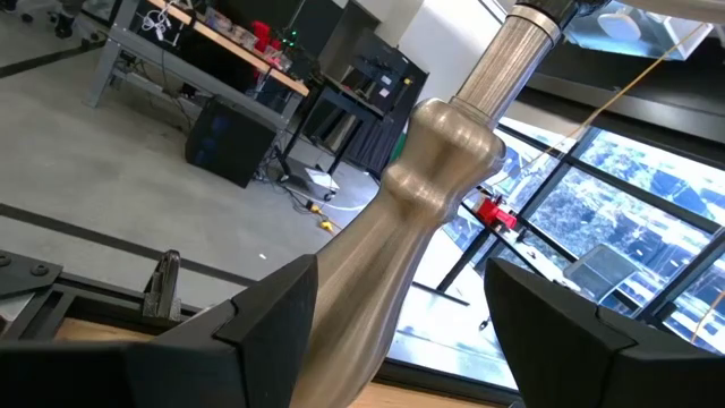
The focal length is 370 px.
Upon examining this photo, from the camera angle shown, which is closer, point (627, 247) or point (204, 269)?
point (204, 269)

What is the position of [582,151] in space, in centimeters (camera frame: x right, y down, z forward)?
(227.2, -58.9, 381.2)

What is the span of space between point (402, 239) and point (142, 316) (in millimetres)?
221

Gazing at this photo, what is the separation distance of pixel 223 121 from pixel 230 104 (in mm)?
123

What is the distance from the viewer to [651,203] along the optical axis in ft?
10.420

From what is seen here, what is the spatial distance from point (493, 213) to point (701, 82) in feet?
6.884

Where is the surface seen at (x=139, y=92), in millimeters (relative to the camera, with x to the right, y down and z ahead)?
(-1857, -947, 2988)

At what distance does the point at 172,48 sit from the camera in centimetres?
238.0

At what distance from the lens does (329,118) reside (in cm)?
351.2

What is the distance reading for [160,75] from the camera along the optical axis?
270.4 centimetres

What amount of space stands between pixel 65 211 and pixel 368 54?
7.873ft

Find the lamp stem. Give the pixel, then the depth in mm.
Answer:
[436,170], 131 mm

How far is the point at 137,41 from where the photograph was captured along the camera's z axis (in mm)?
2250

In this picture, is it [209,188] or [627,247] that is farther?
[627,247]

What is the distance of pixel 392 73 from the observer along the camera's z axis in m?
3.293

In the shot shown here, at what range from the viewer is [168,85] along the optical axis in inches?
106.88

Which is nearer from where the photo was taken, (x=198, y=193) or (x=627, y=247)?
(x=198, y=193)

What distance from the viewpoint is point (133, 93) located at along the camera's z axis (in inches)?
113.99
